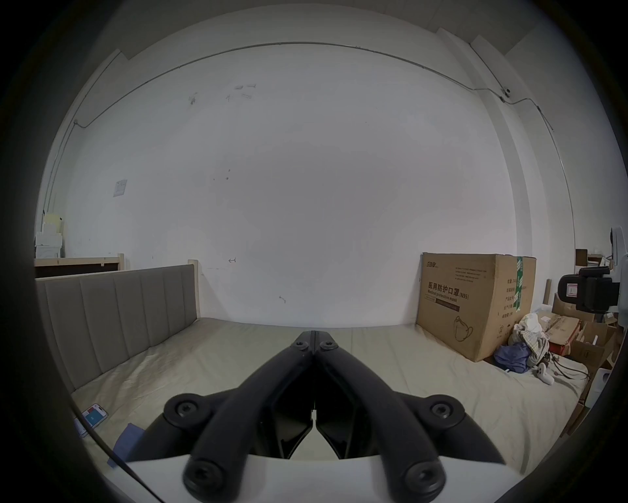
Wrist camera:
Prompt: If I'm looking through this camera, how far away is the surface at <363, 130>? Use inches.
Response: around 44.5 inches

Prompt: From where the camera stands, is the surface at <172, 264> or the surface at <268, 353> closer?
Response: the surface at <268, 353>

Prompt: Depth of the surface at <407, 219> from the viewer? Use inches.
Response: around 45.0 inches

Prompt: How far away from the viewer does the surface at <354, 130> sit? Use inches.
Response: around 44.5 inches

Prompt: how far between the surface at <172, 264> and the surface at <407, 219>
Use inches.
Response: around 66.3 inches

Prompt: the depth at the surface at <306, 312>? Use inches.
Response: around 44.1 inches

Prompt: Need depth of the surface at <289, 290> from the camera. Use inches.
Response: around 44.1 inches

